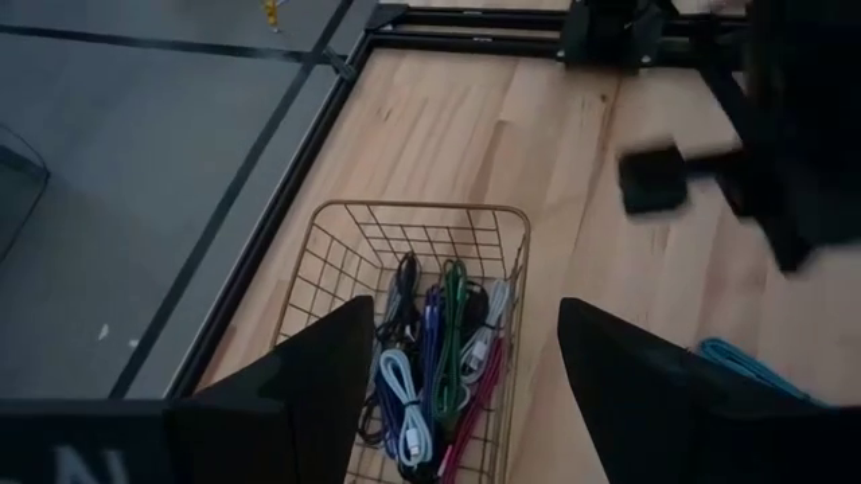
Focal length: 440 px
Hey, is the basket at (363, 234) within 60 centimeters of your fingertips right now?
Yes
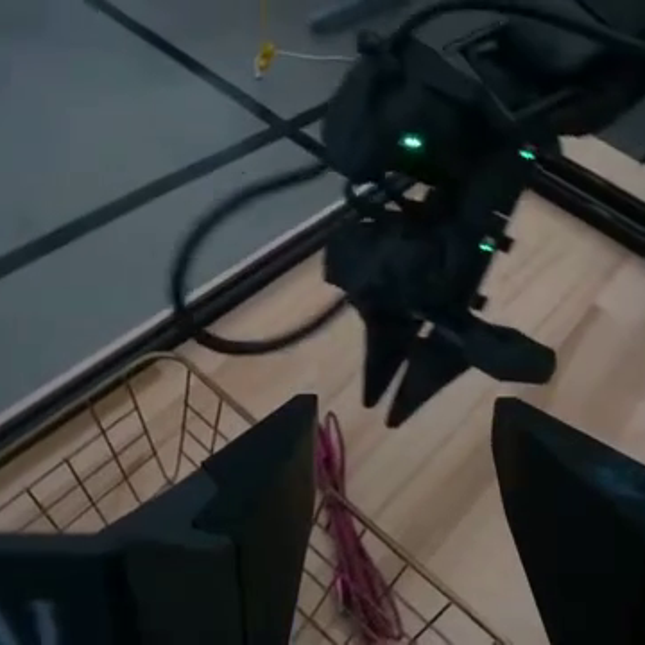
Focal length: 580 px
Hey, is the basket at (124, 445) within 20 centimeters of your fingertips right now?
No
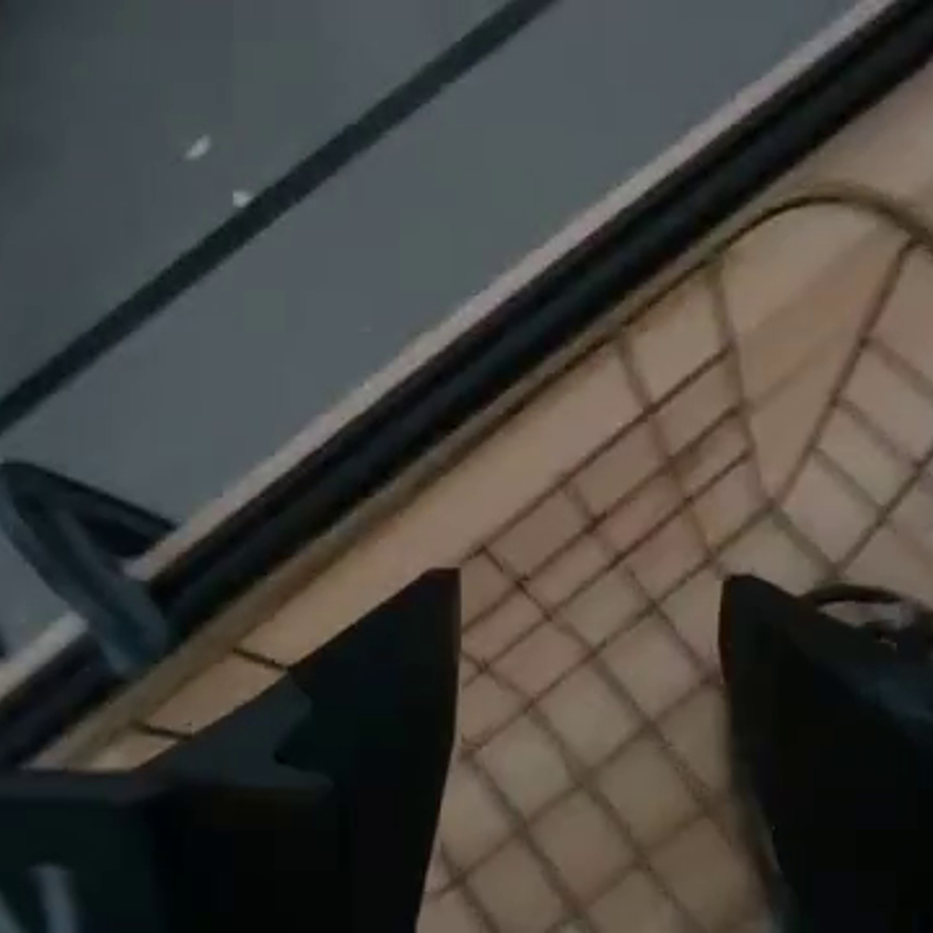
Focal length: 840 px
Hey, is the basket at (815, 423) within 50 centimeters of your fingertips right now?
Yes
